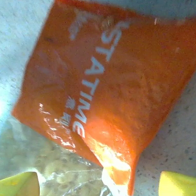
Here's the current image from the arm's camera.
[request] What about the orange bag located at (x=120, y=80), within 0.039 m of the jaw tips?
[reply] No
